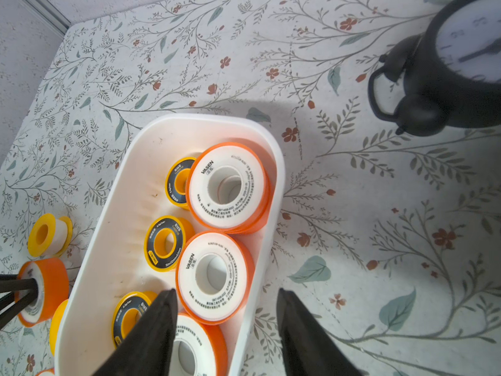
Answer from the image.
Q: If the camera focused exactly on the yellow sealing tape spool at pixel 47,242, would the clock be blurred because it lies behind the focus or in front of the focus?
A: In front of the focus
Q: Would a camera move just long enough to touch the orange spool at pixel 47,270 be too short to touch the clock?
A: No
Q: If a rail moved the gripper sideways until it reached the clock, would it carry the gripper right or left in the camera image?
A: Right
Q: If someone named the wrong side of the clock for the orange spool at pixel 47,270 from the camera's view, which side would a correction say: left or right?
A: Left
Q: For the slowest grab of the orange spool at pixel 47,270, should the gripper parked at the right or left edge of the picture be used?
A: Right
Q: Should someone push the yellow sealing tape spool at pixel 47,242 rightward, as the camera sees it, to bring it within the gripper's reach?
A: Yes
